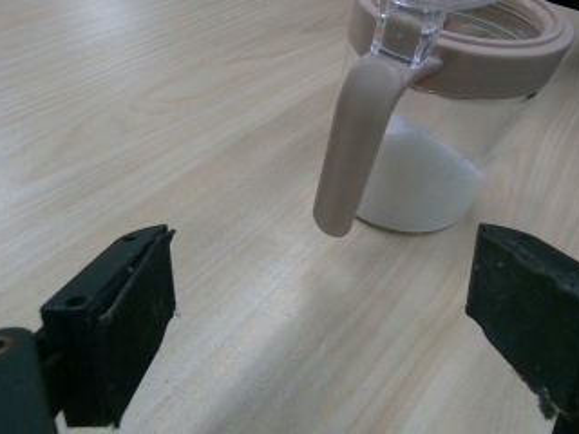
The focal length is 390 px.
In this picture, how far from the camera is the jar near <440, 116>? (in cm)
That's 14.6 centimetres.
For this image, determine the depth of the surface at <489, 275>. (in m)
Depth: 0.086 metres.
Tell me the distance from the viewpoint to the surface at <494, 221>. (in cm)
Somewhere near 20.1 centimetres.
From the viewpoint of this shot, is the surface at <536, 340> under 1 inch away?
Nope
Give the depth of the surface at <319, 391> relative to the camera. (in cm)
Close to 13.7 centimetres.
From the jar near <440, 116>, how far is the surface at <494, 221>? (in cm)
I'd say 8.4 centimetres.
